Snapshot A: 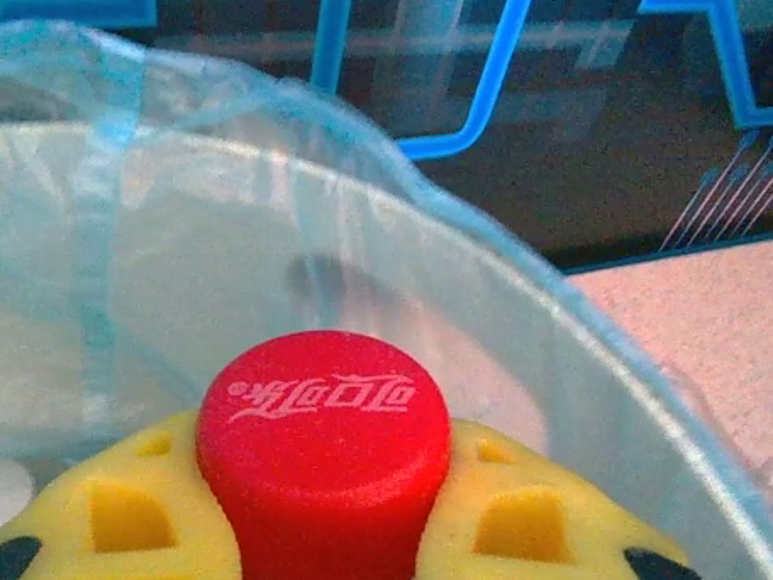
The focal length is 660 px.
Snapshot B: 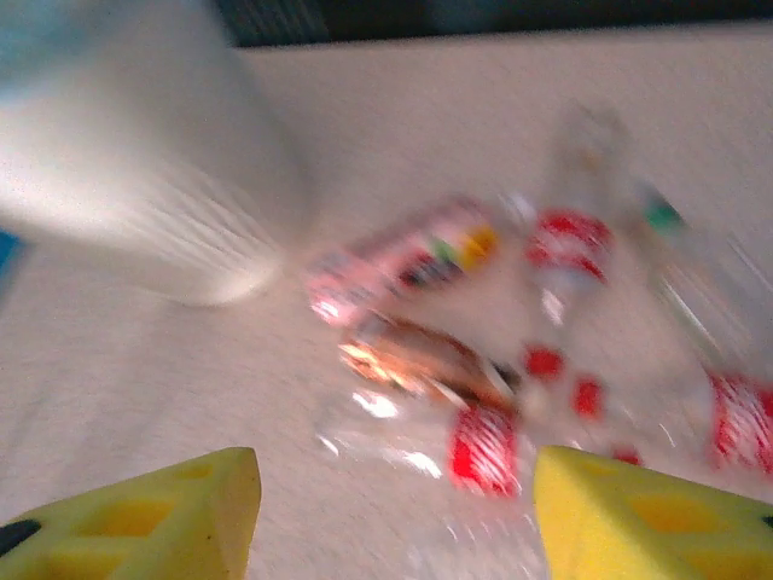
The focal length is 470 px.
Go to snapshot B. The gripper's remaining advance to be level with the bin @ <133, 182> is 24.8 cm.
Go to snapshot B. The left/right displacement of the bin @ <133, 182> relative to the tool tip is 17.4 cm to the left.
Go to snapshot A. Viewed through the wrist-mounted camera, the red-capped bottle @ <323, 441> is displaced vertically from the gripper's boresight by 2.0 cm up.
